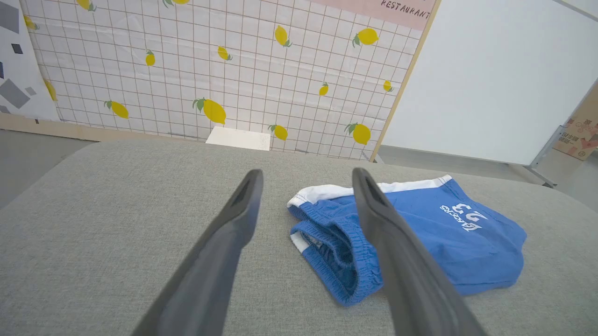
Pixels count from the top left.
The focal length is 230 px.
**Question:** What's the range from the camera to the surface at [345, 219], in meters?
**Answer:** Looking through the camera, the surface at [345, 219] is about 0.234 meters away.

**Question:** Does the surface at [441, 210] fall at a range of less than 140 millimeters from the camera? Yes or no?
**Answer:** No.

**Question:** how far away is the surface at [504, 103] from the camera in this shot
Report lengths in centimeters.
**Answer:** The camera is separated from the surface at [504, 103] by 112.9 centimeters.

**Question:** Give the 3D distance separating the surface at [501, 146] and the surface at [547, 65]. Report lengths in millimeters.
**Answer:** The surface at [501, 146] and the surface at [547, 65] sit about 450 millimeters from each other.

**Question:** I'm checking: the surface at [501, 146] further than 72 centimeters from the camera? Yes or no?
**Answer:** Yes.

